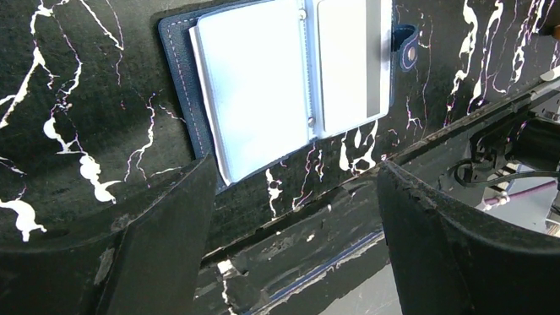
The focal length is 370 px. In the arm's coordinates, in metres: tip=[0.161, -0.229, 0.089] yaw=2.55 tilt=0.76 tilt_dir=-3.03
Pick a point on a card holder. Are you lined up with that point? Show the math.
Card holder: pixel (257, 51)
Spot straight below the gripper: (224, 113)
Error right in the picture ≈ 0.022 m
Error up in the picture ≈ 0.030 m
Picture right, in the arm's axes = (cos(yaw), sin(yaw)) = (cos(2.55), sin(2.55)) = (-0.830, 0.558)
Picture up, in the arm's axes = (-sin(yaw), cos(yaw)) = (-0.558, -0.830)
Move = error right × picture right + error up × picture up = 0.022 × (-0.830, 0.558) + 0.030 × (-0.558, -0.830) = (-0.035, -0.013) m
New position = tip + move = (0.161, -0.229) + (-0.035, -0.013) = (0.126, -0.242) m
Length of the move = √((-0.035)² + (-0.013)²) = 0.037 m
Lined up (within 0.02 m)? 0.037 ≥ 0.02, so no
